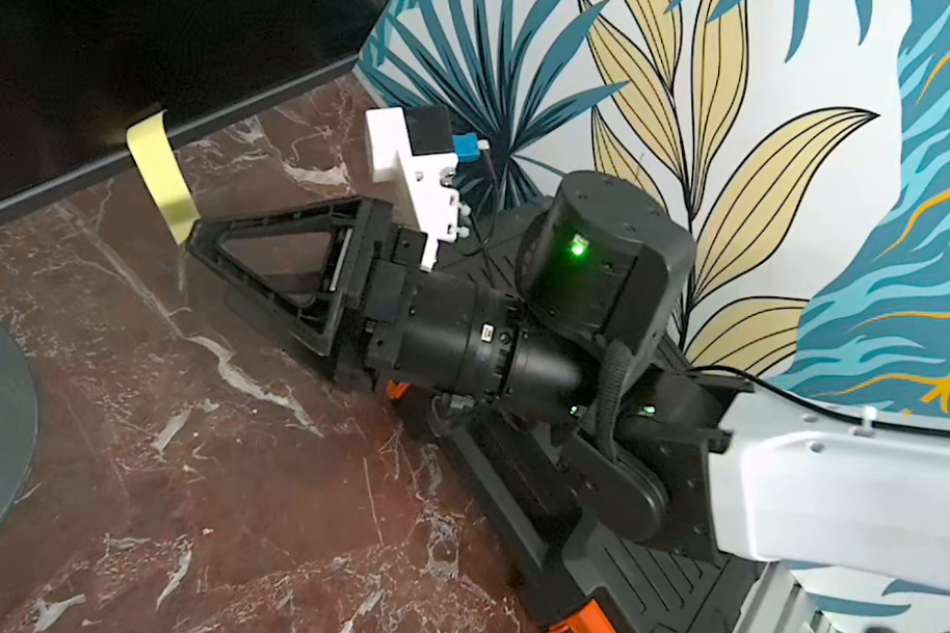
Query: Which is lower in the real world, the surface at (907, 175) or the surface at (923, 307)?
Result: surface at (923, 307)
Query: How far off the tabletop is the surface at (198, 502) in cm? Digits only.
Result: 0.0
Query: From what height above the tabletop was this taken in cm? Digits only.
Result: 45.6
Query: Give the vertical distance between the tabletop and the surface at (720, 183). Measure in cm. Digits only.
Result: 20.4
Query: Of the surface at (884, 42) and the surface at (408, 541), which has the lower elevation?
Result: surface at (408, 541)
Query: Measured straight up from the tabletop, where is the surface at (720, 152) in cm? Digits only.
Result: 22.2
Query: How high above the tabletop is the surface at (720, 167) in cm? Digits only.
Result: 21.3
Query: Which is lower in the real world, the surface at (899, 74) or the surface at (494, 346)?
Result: surface at (494, 346)
